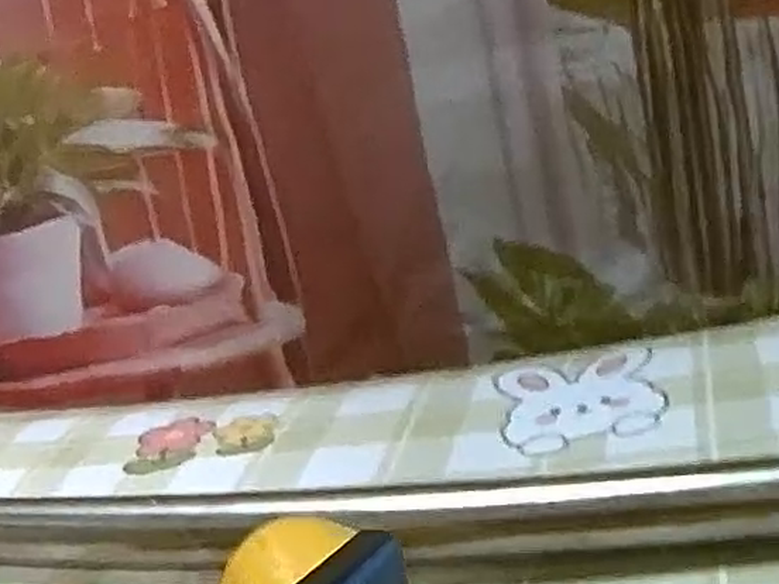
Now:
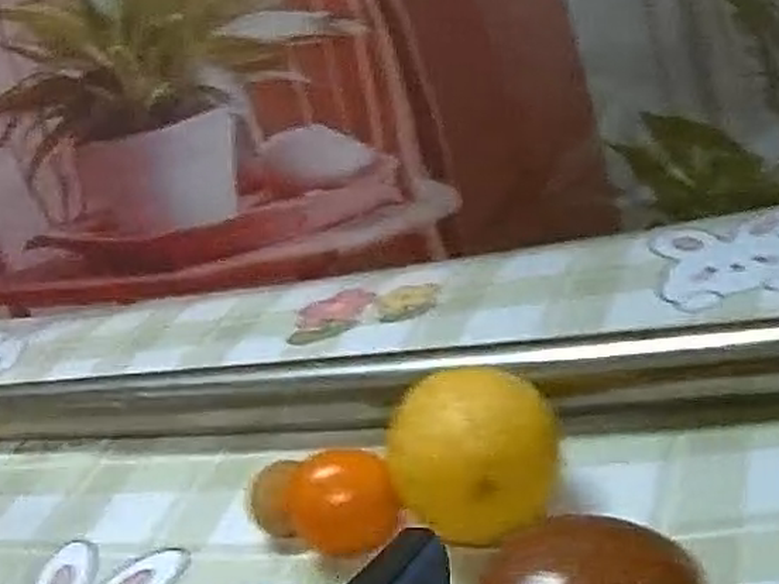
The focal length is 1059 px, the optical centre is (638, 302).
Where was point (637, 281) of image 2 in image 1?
[480, 421]
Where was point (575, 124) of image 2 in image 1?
[424, 249]
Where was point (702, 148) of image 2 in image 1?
[552, 277]
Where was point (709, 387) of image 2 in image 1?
[550, 541]
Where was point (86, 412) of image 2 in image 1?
out of view
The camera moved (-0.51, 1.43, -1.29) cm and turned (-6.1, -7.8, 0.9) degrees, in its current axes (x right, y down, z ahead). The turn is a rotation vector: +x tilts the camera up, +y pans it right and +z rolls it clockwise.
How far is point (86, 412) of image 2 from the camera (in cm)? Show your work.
Match in image 1: out of view, so can't triangulate
Depth by eye ~ 46.7 cm
